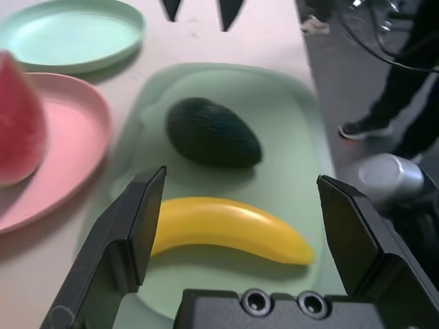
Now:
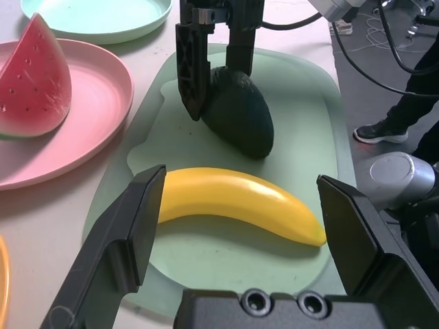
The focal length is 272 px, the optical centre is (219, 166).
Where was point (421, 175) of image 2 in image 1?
[410, 176]
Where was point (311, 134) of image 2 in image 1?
[294, 148]
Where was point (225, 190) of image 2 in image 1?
[210, 220]
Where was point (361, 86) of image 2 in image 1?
[342, 84]
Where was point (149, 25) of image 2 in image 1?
[125, 50]
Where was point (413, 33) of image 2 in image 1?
[388, 28]
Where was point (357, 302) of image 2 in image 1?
on the gripper
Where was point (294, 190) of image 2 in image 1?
[282, 208]
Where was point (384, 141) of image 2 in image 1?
[370, 136]
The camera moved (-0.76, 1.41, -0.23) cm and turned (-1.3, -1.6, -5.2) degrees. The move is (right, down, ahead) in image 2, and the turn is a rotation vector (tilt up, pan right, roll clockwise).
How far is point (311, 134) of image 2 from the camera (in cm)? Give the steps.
Match in image 1: (294, 148)
Lens distortion: small
Corrected for the turn = (294, 148) rotated by (1.3, 1.6, 5.2) degrees = (304, 149)
Shift in y = 149 - 134 = 15 px
Pixels from centre = 149 - 166 = -17 px
Depth = (focal length * move down - pixels from centre * move ahead) / shift = (272 * 1.41 - (-17) * (-0.23)) / 15 = (383.52 - 3.91) / 15 = 379.61 / 15 = 25.3 cm
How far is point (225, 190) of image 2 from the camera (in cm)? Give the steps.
Match in image 1: (210, 220)
Lens distortion: small
Corrected for the turn = (210, 220) rotated by (1.3, 1.6, 5.2) degrees = (213, 213)
Shift in y = 213 - 190 = 23 px
Pixels from centre = 213 - 166 = 47 px
Depth = (focal length * move down - pixels from centre * move ahead) / shift = (272 * 1.41 - 47 * (-0.23)) / 23 = (383.52 - (-10.81)) / 23 = 394.33 / 23 = 17.1 cm
